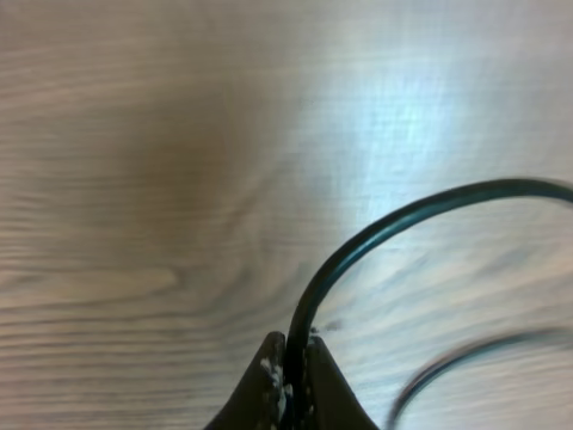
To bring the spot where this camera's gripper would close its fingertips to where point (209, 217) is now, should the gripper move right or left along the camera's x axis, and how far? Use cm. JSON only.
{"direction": "left", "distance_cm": 4.1}

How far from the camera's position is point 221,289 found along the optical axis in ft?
0.673

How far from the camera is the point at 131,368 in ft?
0.706

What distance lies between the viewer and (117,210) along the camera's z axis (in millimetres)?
200

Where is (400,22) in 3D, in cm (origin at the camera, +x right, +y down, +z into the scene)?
(5.3, -9.0, 17.9)

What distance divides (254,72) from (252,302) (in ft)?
0.381

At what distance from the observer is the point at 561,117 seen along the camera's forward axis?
0.184 m

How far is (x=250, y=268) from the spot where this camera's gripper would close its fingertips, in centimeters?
11.0

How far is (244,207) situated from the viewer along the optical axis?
0.647ft

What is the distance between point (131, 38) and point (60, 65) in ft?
0.122

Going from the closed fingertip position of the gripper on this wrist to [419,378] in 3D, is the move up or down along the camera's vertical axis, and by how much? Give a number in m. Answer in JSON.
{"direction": "down", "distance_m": 0.056}

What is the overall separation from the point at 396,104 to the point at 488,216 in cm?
7.4

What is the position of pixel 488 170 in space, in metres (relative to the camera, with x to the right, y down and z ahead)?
(0.101, -0.022, 0.189)

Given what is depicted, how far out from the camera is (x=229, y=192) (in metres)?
0.196

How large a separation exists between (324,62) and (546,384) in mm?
210

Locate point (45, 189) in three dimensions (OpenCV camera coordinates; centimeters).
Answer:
(-12.2, -1.3, 20.0)

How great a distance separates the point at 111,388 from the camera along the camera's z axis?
218 millimetres

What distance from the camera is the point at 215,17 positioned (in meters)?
0.182

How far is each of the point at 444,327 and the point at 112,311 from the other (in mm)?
178

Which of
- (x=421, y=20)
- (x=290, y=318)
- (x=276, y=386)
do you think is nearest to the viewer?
(x=276, y=386)

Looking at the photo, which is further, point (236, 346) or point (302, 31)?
point (236, 346)

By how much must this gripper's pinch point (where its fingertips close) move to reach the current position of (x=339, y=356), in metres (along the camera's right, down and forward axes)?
(0.027, 0.043, 0.114)

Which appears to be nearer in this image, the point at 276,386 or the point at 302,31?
the point at 276,386

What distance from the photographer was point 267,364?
2.92 inches

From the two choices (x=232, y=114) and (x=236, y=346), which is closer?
(x=232, y=114)

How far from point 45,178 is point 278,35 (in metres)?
0.136

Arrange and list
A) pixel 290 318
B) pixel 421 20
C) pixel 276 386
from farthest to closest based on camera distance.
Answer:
pixel 290 318 > pixel 421 20 > pixel 276 386
